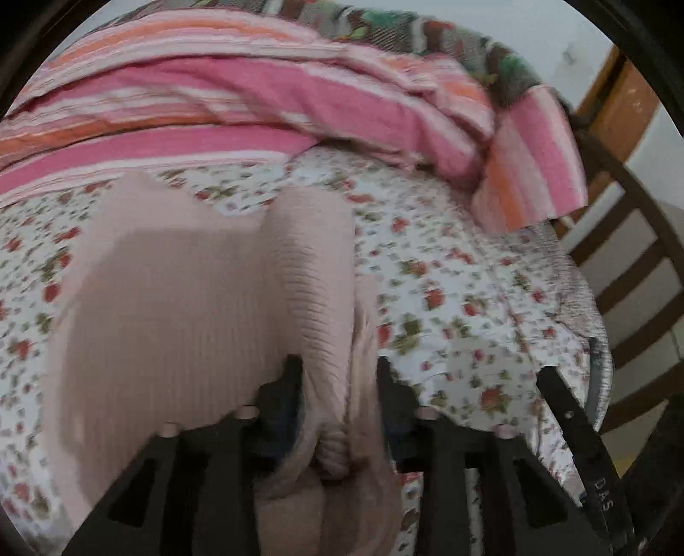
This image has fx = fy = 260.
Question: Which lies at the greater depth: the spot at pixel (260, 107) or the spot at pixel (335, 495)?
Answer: spot at pixel (260, 107)

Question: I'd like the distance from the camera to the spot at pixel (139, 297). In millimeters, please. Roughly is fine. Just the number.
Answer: 127

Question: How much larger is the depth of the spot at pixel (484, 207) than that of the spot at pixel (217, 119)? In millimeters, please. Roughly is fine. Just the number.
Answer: 92

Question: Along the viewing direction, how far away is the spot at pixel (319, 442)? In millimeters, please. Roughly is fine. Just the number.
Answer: 88

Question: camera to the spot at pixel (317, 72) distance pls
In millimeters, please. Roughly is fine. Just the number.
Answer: 254

